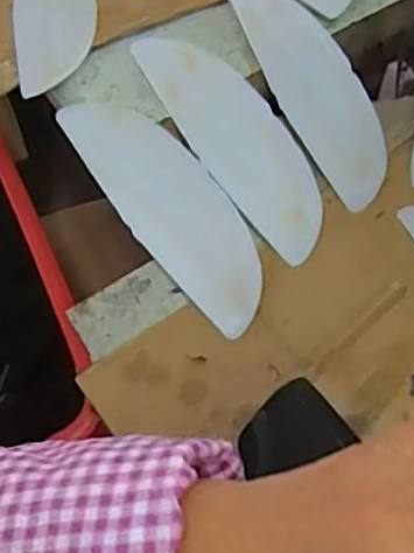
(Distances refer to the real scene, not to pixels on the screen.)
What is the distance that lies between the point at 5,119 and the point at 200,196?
0.718 metres

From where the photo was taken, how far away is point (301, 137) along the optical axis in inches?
22.53

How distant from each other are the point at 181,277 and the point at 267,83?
0.174 metres

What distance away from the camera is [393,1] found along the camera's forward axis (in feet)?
2.022

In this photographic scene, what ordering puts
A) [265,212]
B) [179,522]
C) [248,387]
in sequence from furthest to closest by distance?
[265,212] → [248,387] → [179,522]

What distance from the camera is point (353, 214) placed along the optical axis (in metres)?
0.560

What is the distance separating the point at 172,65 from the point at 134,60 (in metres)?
0.036

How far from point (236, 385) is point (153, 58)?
0.272 m

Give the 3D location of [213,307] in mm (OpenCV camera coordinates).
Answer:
(6, 22, 525)

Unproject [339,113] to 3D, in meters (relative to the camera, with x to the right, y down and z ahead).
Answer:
(0.109, -0.133, 0.570)

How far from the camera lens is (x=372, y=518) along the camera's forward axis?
23.2cm

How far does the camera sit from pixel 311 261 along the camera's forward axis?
0.542m

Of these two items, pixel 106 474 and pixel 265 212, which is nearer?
pixel 106 474

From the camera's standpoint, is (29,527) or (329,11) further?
(329,11)

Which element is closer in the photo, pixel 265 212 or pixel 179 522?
pixel 179 522

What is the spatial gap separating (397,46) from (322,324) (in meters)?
0.310

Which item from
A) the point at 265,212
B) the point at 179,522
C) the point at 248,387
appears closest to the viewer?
the point at 179,522

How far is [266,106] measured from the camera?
567 millimetres

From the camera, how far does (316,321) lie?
51.1 centimetres

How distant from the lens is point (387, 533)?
22.7 cm

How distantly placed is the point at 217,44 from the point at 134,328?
0.252m

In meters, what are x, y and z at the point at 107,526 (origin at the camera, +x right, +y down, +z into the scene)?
(-0.034, 0.086, 0.255)

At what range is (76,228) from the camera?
3.378 ft
